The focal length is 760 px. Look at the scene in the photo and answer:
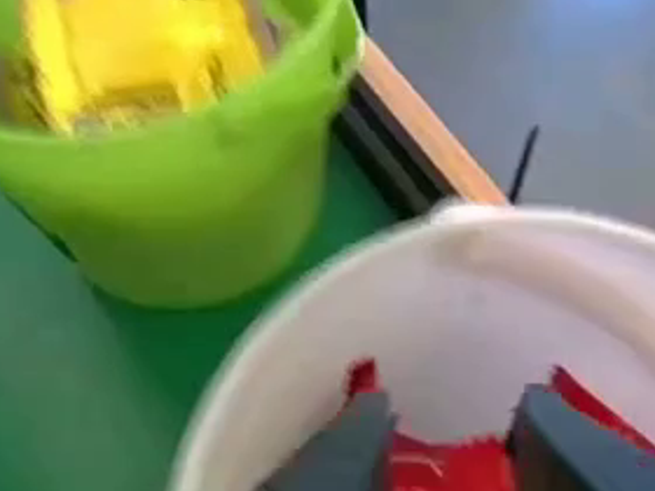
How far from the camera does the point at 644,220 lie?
4.383 ft

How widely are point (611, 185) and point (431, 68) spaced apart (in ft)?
1.48

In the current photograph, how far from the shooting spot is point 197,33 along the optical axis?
0.25 meters

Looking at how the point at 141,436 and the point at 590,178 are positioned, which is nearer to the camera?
the point at 141,436

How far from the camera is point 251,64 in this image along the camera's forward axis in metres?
0.26

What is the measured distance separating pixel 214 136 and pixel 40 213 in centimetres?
7.1

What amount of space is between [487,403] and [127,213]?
0.391ft

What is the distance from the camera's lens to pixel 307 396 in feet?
0.57

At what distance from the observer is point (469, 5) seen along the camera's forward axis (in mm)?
1702

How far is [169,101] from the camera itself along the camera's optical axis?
0.25 meters

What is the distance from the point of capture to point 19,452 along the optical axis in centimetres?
27.3

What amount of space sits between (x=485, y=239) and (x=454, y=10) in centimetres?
162.0

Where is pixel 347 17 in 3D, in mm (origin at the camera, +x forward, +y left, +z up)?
(234, -7, 68)

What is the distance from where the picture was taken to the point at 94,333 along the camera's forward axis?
29.9cm

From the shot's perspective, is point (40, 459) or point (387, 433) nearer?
point (387, 433)

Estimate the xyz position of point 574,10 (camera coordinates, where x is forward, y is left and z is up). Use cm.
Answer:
(167.5, -54.9, 52.0)

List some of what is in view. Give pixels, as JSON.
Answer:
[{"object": "lime green bucket", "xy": [94, 127]}]

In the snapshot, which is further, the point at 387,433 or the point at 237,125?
the point at 237,125
